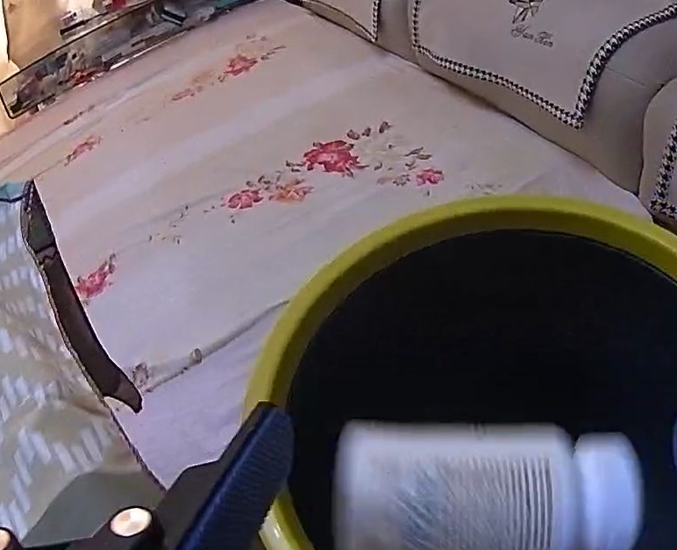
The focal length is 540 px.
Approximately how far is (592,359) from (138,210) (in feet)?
3.777

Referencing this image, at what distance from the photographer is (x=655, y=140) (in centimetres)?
74.2

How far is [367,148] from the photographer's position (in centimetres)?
117.2

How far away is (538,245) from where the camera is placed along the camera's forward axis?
0.894 ft

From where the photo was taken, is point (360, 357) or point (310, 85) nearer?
point (360, 357)

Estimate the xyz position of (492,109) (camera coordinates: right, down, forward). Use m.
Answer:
(0.346, -0.389, 1.177)

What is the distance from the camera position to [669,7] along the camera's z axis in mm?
802

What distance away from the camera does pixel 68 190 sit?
141.0cm

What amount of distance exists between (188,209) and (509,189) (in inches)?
27.14

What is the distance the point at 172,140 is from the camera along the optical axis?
1.421 meters

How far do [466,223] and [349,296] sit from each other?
72 millimetres

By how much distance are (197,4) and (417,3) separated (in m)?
1.309

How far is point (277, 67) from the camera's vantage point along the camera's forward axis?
1588 millimetres

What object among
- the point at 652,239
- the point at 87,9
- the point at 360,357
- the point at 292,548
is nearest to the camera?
the point at 292,548

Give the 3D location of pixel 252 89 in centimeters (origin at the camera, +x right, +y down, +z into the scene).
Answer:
(-27.4, -53.6, 152.2)

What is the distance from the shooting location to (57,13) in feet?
6.960

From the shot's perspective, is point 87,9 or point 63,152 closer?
point 63,152

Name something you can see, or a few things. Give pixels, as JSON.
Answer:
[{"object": "white bottle", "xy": [482, 503]}]
